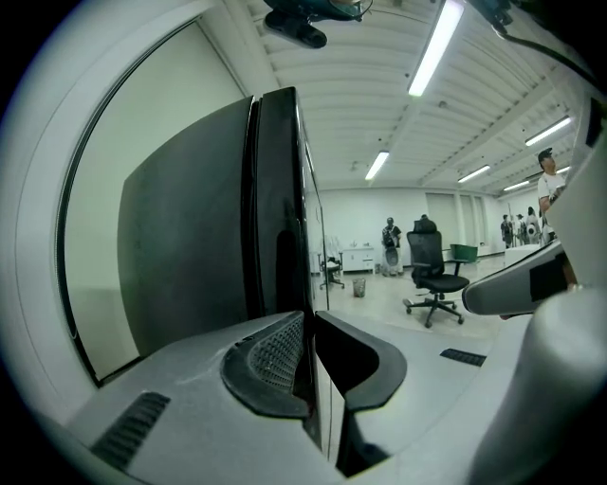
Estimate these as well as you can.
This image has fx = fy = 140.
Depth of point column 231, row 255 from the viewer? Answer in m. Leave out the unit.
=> 0.11
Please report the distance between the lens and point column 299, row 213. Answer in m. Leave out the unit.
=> 0.11
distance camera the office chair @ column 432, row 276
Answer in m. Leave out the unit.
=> 1.44
